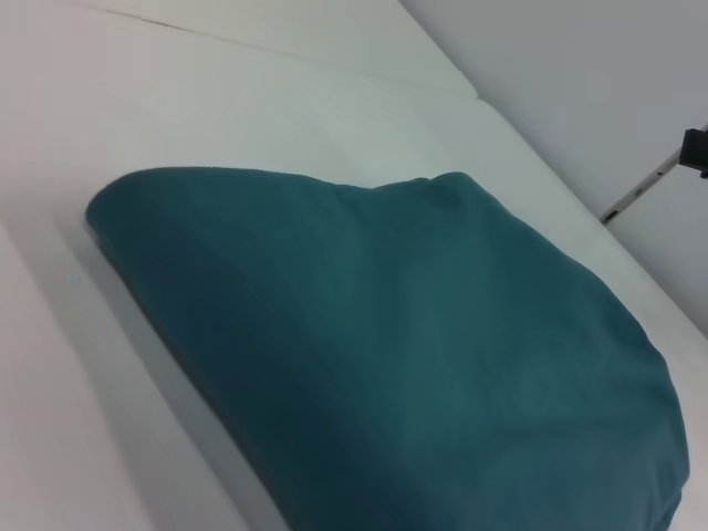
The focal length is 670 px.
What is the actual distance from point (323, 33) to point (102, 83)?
0.955ft

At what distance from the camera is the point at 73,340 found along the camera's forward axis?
208 millimetres

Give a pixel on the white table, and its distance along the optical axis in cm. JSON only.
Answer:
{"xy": [221, 100], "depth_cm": 37.3}

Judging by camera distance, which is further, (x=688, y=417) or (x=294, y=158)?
(x=688, y=417)

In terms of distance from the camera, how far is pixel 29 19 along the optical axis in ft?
1.014

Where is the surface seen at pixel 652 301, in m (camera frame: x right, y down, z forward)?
(0.291, 0.030, 0.647)

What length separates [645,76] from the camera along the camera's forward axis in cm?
69.7

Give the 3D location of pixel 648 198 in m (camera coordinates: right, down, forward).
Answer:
(0.315, -0.075, 0.710)

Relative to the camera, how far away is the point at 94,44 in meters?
0.329

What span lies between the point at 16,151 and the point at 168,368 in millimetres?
101

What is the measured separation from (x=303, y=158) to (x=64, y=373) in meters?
0.219

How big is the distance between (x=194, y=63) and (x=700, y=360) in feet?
1.675

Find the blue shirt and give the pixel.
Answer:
(398,354)

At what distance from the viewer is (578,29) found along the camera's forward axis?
727 mm

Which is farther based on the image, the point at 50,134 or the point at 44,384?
the point at 50,134

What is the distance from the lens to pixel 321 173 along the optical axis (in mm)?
390

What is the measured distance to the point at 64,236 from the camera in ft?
0.768

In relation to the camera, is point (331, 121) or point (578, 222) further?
point (578, 222)

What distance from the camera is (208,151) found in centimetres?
32.9
